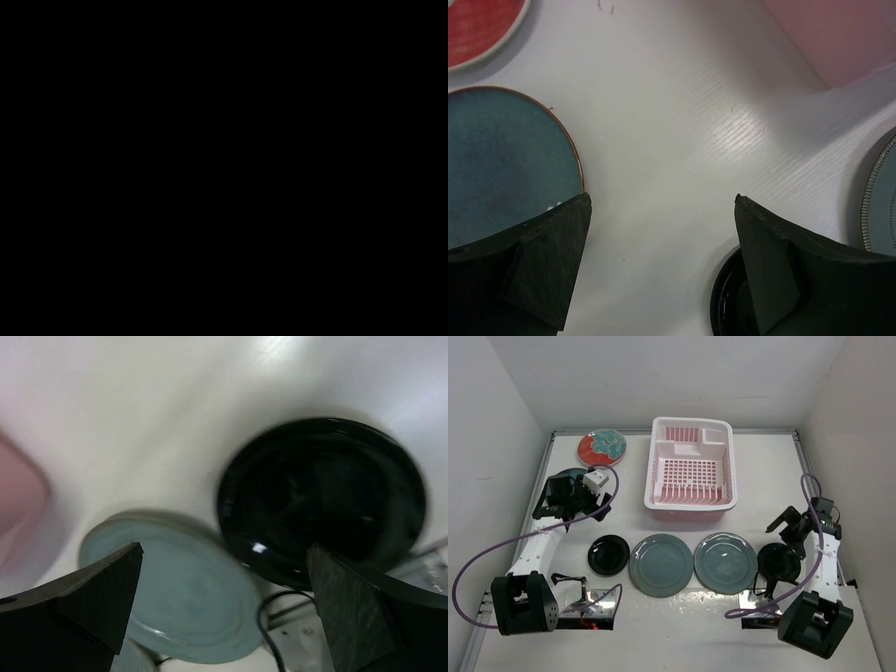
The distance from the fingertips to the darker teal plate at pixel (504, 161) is 0.219 meters.
